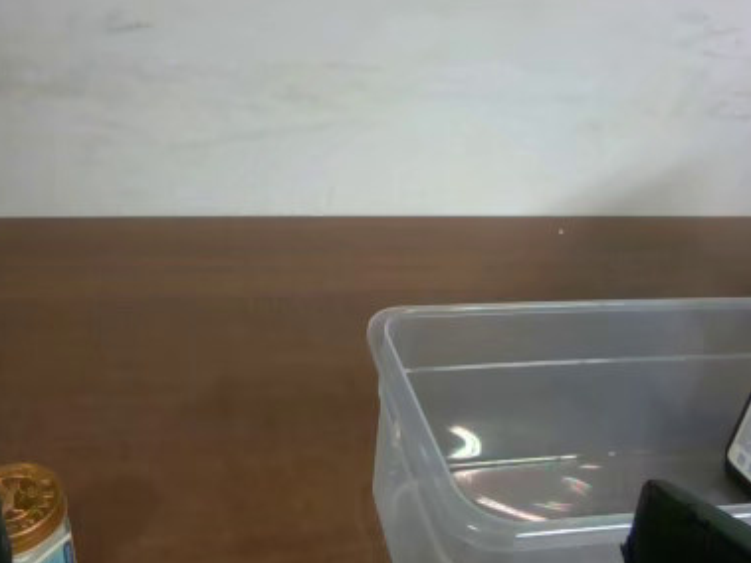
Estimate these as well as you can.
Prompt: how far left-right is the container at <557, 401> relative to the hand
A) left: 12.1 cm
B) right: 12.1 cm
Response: B)

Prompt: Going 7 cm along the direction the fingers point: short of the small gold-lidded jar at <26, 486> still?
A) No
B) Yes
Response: B)

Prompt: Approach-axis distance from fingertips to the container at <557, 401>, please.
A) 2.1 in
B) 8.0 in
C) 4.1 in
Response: B)

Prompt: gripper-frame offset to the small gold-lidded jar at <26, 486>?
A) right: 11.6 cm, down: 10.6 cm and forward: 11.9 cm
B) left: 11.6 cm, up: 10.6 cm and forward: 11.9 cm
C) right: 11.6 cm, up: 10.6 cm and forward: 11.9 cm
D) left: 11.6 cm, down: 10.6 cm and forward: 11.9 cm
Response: D)

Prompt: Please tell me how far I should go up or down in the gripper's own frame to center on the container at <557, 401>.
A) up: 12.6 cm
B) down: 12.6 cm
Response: B)

